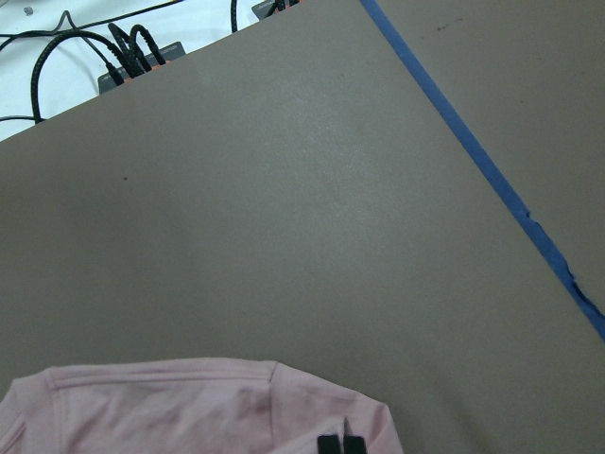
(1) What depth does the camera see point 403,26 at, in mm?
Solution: 323 millimetres.
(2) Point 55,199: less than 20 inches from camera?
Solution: Yes.
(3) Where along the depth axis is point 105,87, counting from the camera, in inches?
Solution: 16.9 inches.
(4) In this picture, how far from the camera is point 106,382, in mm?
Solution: 251 millimetres.
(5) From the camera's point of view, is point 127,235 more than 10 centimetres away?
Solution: Yes.
